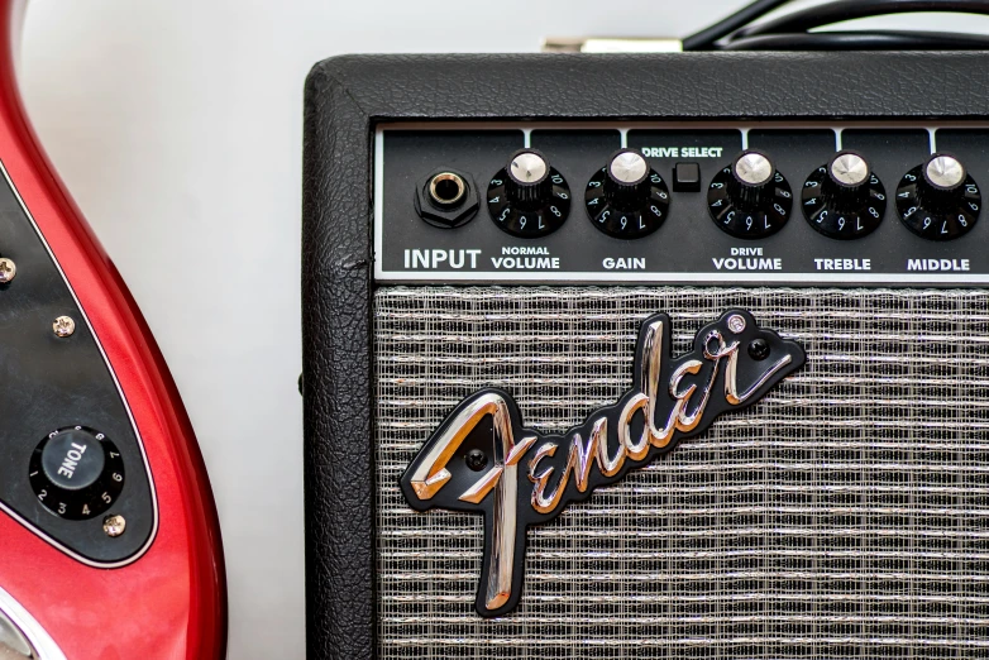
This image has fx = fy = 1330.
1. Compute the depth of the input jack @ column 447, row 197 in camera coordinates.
Around 394 millimeters.
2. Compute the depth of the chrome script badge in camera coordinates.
Around 383 millimeters.
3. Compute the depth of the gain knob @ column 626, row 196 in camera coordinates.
Around 389 millimeters.
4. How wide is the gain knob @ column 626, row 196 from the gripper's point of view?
Best guess: 25 millimeters.
